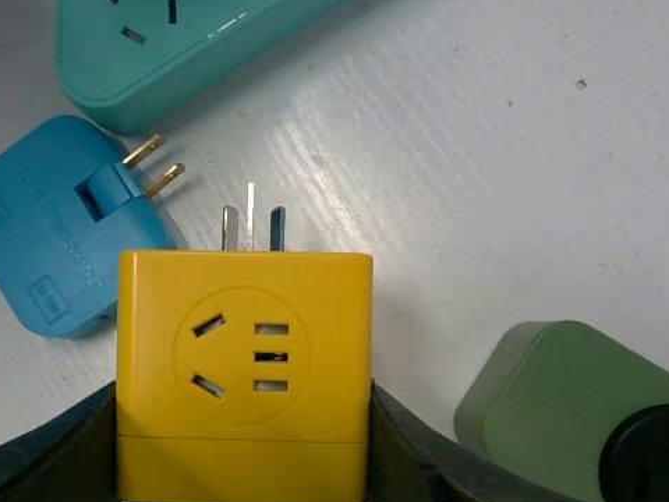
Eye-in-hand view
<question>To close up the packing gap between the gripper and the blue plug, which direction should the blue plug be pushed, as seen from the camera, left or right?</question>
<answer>Right</answer>
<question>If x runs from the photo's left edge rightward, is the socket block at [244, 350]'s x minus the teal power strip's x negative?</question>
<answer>No</answer>
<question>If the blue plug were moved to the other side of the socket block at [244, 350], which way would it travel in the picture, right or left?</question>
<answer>Right</answer>
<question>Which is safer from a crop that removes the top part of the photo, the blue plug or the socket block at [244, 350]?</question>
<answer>The socket block</answer>
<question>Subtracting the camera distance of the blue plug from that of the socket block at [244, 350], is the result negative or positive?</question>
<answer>Negative</answer>
